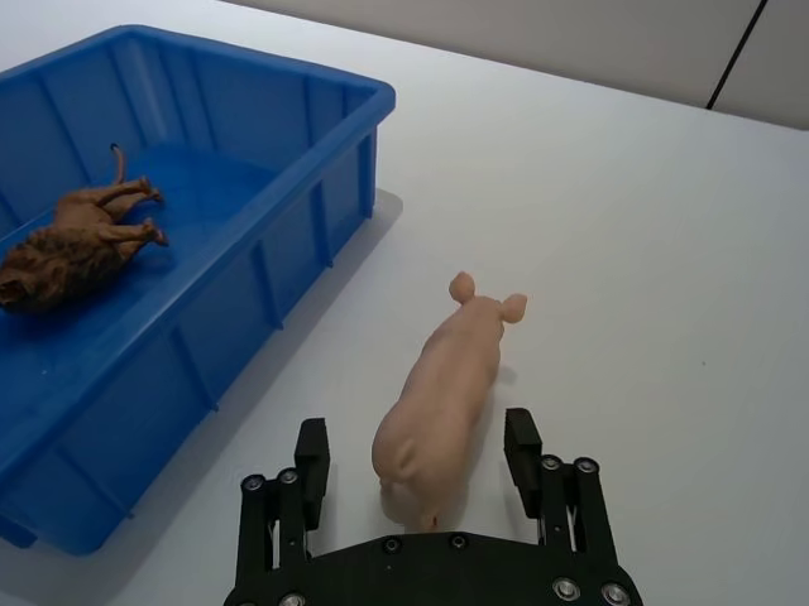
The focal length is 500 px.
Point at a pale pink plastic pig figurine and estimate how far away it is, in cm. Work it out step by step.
Location: (444, 393)
Opposite edges: (402, 389), (481, 416)
Size in pixels = sqrt((481 - 402)**2 + (416 - 389)**2) = 83 px
Actual size ~ 2.7 cm
Depth = focal length * actual size / size in pixels = 500 * 2.7 / 83 = 16.3 cm
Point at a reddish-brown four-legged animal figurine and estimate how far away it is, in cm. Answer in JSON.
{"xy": [76, 241], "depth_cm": 21.6}
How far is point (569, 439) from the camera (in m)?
0.203
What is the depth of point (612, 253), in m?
0.282
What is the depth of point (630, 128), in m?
0.380
